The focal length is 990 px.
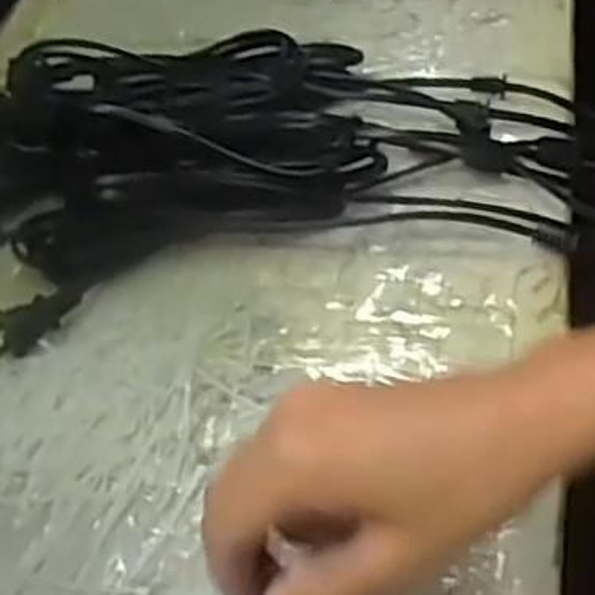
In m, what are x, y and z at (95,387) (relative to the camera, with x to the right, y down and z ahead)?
(-0.094, 0.042, 0.469)

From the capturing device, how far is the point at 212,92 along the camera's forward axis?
1.990ft

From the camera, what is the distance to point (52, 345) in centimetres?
49.4

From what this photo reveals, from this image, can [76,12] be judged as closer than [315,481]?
No

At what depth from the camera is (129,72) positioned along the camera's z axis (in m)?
0.64

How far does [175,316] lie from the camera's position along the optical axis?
1.654 feet

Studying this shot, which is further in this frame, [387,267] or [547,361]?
[387,267]

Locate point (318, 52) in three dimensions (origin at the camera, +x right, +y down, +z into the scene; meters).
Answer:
(0.013, -0.157, 0.637)

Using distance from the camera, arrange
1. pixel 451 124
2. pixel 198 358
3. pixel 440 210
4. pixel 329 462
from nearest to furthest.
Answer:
pixel 329 462 → pixel 198 358 → pixel 440 210 → pixel 451 124

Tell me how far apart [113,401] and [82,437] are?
2.1 cm

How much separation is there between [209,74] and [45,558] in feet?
1.08

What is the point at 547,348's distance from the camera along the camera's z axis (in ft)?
1.10

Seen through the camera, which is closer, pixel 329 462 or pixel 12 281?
pixel 329 462

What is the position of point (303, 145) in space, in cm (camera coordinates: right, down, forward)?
(0.4, -8.3, 54.2)

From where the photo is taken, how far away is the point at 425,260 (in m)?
0.52

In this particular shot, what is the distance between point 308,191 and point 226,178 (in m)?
0.04

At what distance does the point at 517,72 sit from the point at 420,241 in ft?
0.59

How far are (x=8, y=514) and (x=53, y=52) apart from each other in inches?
12.95

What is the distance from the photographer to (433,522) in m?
0.31

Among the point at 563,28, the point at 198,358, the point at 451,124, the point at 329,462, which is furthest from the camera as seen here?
the point at 563,28

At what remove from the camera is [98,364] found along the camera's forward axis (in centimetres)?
48.0

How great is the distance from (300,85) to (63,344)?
0.22m

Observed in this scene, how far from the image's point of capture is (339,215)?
1.759ft
